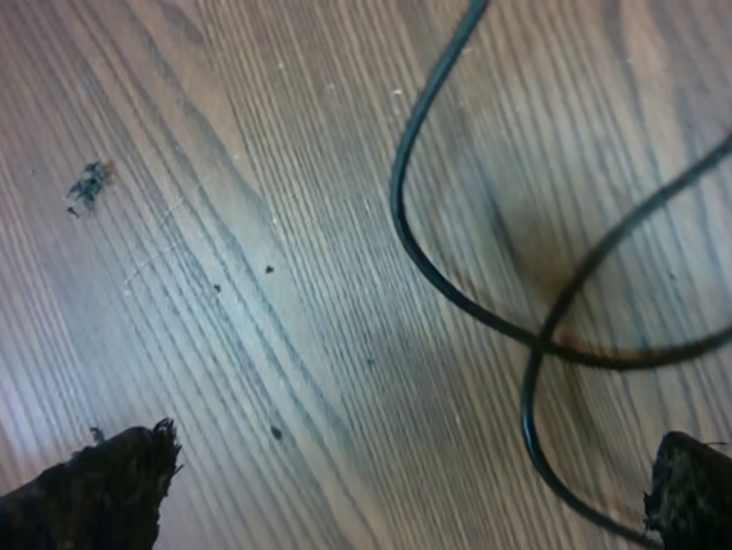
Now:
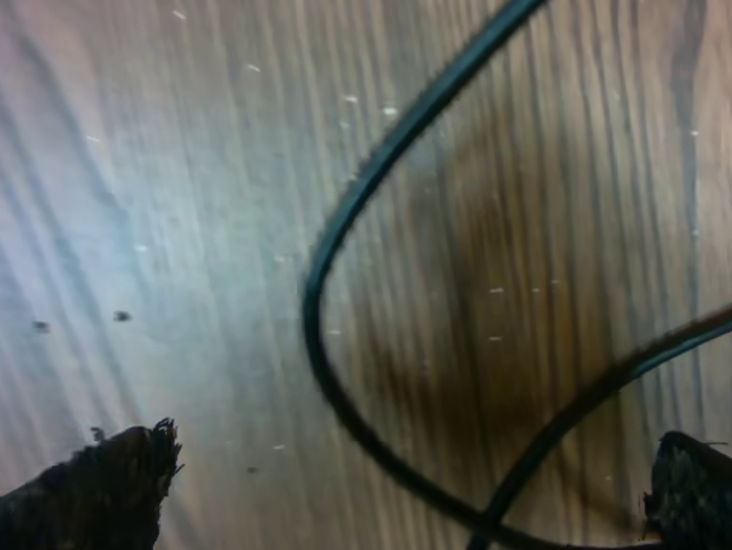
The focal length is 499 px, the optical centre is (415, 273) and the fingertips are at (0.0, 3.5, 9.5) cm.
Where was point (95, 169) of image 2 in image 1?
[239, 175]
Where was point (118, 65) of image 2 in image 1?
[245, 105]
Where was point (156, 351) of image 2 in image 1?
[294, 288]
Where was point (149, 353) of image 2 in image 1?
[289, 291]
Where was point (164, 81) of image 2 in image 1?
[275, 108]
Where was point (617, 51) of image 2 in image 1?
[566, 21]
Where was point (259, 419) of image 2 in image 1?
[371, 323]
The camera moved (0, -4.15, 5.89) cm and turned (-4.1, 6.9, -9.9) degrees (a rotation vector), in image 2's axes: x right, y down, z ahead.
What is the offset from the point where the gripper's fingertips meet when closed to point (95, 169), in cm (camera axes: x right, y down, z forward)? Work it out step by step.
Same point in image 1: (239, 175)
Lens distortion: small
With the camera's turn undone = (239, 175) rotated by (4.1, -6.9, 9.9) degrees = (189, 95)
Shift in x = 189 - 95 = 94 px
Pixels from centre = 189 - 415 = -226 px
Depth = (focal length × move right - pixels from centre × move ahead) / shift = (499 × 0 - (-226) × 5.89) / 94 = (0 - (-1331.14)) / 94 = 1331.14 / 94 = 14.2 cm
Right of the camera = (x - centre x) × depth / focal length = (95 - 415) × 14.2 / 499 = -9.1 cm
Down from the camera = (y - centre y) × depth / focal length = (169 - 273) × 14.2 / 499 = -3.0 cm
Offset = (right, down, depth) - fingertips = (-9.1, -3.0, 14.2) - (0.0, 3.5, 9.5) = (-9.1, -6.5, 4.7) cm
If I closed now, would that point be between the fingertips? no
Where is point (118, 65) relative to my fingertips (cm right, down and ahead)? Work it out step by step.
Same point in image 1: (245, 105)
Lens distortion: small
With the camera's turn undone = (245, 105) rotated by (4.1, -6.9, 9.9) degrees = (207, 21)
Shift in x = 207 - 118 = 89 px
Pixels from centre = 207 - 415 = -208 px
Depth = (focal length × move right - pixels from centre × move ahead) / shift = (499 × 0 - (-208) × 5.89) / 89 = (0 - (-1225.12)) / 89 = 1225.12 / 89 = 13.8 cm
Right of the camera = (x - centre x) × depth / focal length = (118 - 415) × 13.8 / 499 = -8.2 cm
Down from the camera = (y - centre y) × depth / focal length = (65 - 273) × 13.8 / 499 = -5.8 cm
Offset = (right, down, depth) - fingertips = (-8.2, -5.8, 13.8) - (0.0, 3.5, 9.5) = (-8.2, -9.3, 4.3) cm
If I closed now, would that point be between the fingertips? no
